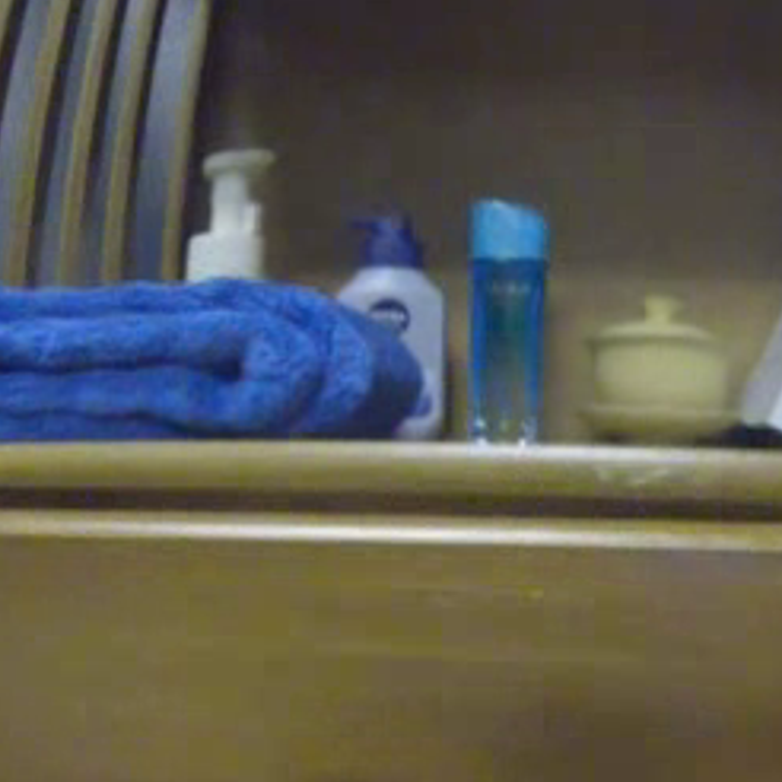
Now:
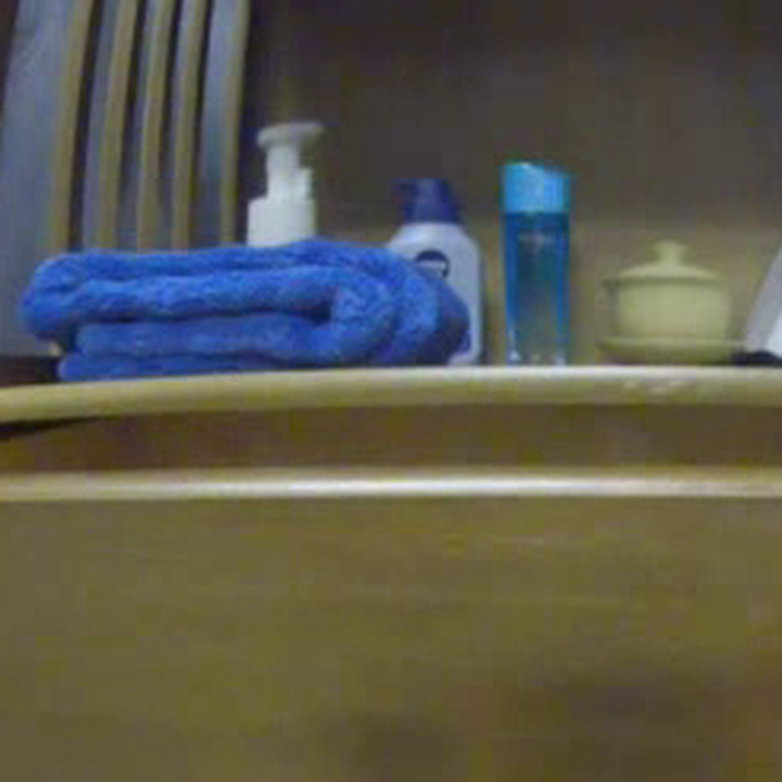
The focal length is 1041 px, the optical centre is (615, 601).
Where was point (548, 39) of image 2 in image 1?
[534, 65]
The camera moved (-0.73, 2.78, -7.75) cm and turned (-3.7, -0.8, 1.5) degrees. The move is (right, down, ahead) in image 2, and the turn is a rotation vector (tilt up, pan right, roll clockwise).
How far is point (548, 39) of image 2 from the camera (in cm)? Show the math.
Same point in image 1: (534, 65)
Lens distortion: too large to triangulate
Estimated depth: about 62.8 cm
